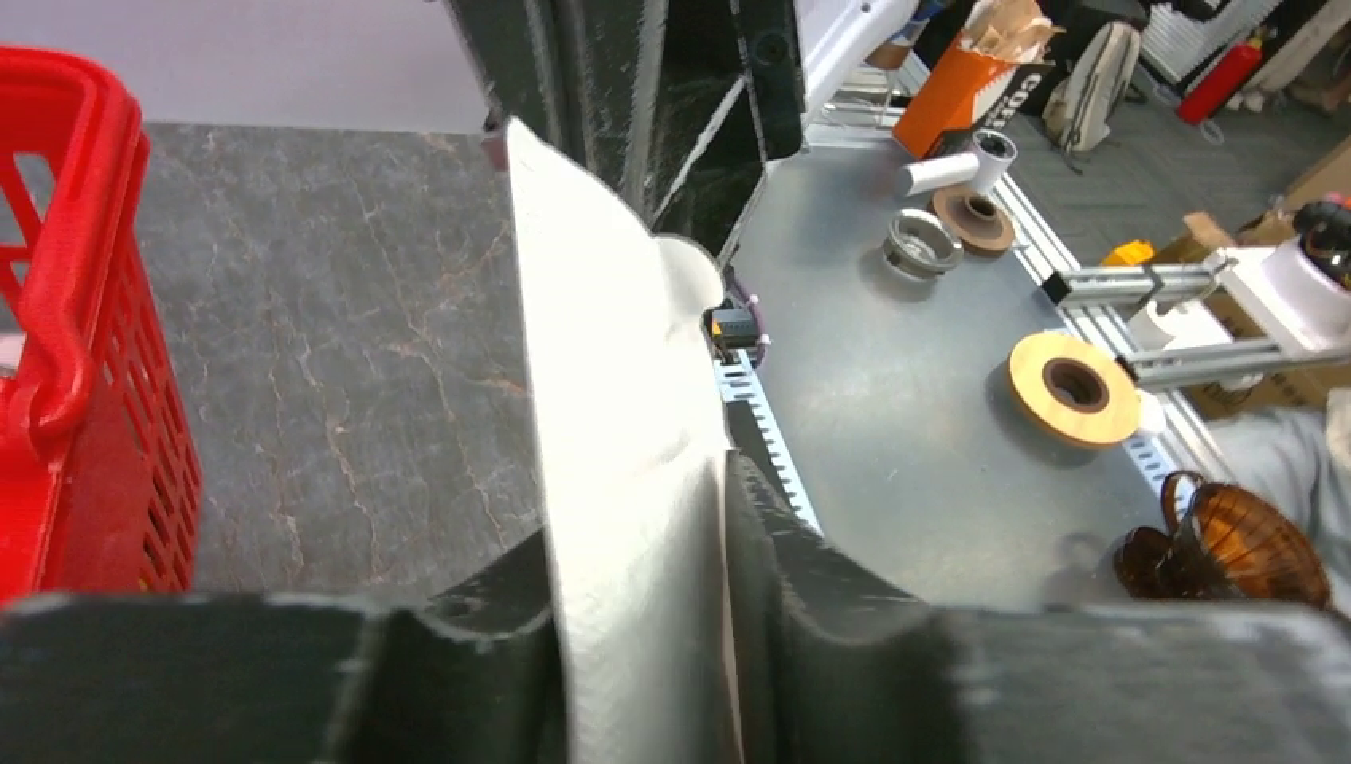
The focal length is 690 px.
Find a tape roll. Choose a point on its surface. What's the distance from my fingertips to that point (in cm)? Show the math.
Where the fingertips would meet: at (678, 470), depth ≈ 14.9 cm
Tape roll: at (1076, 397), depth ≈ 62.0 cm
Ahead = object depth - fingertip depth = 62.0 - 14.9 = 47.1 cm
Right of the fingertips ≈ 35.5 cm
Down from the fingertips ≈ -0.6 cm
Distance = √(ahead² + right² + down²) = √(47.1² + 35.5² + (-0.6)²) = 59.0 cm
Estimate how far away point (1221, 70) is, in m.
3.225
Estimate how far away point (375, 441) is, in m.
0.437
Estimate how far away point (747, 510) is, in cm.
10.8
